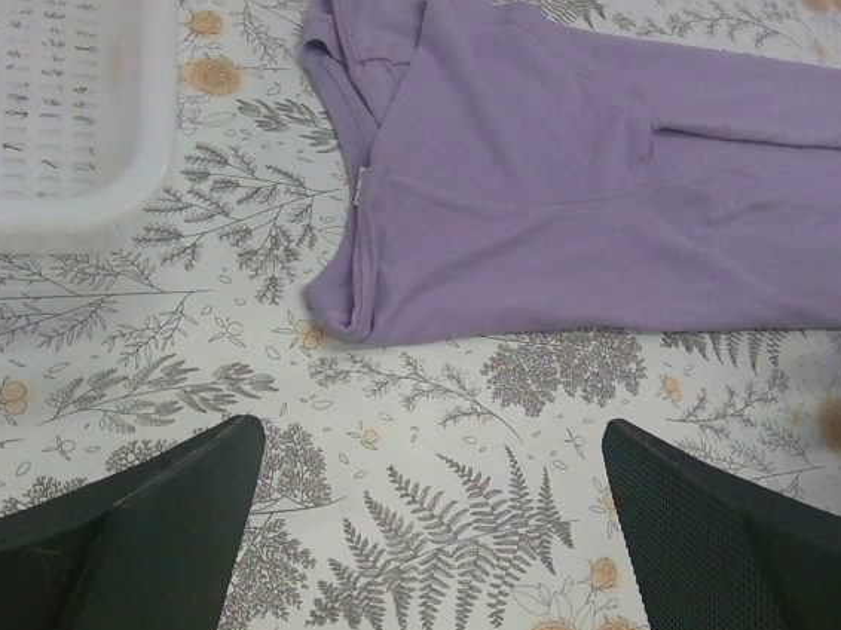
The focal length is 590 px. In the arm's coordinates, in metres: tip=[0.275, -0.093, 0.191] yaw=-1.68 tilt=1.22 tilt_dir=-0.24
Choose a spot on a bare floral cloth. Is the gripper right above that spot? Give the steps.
Bare floral cloth: at (434, 563)
Where the gripper would land: (322, 494)
Offset right in the picture ≈ 0.063 m
Offset up in the picture ≈ -0.034 m
Picture right, in the arm's axes = (cos(yaw), sin(yaw)) = (cos(-1.68), sin(-1.68)) = (-0.109, -0.994)
Picture up, in the arm's axes = (-sin(yaw), cos(yaw)) = (0.994, -0.109)
Move = offset right * picture right + offset up * picture up = 0.063 * (-0.109, -0.994) + (-0.034) * (0.994, -0.109) = (-0.041, -0.059) m
Goal = tip + move = (0.275, -0.093) + (-0.041, -0.059) = (0.234, -0.152) m
Length of the move = sqrt((-0.041)^2 + (-0.059)^2) = 0.072 m
Lined up (within 0.02 m)? 0.072 >= 0.02, so no
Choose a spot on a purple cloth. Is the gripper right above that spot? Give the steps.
Purple cloth: at (553, 177)
Where the gripper would land: (322, 494)
Offset right in the picture ≈ 0.143 m
Offset up in the picture ≈ 0.220 m
Picture right, in the arm's axes = (cos(yaw), sin(yaw)) = (cos(-1.68), sin(-1.68)) = (-0.109, -0.994)
Picture up, in the arm's axes = (-sin(yaw), cos(yaw)) = (0.994, -0.109)
Move = offset right * picture right + offset up * picture up = 0.143 * (-0.109, -0.994) + 0.220 * (0.994, -0.109) = (0.203, -0.166) m
Goal = tip + move = (0.275, -0.093) + (0.203, -0.166) = (0.478, -0.259) m
Length of the move = sqrt(0.203^2 + (-0.166)^2) = 0.262 m
Lined up (within 0.02 m)? 0.262 >= 0.02, so no
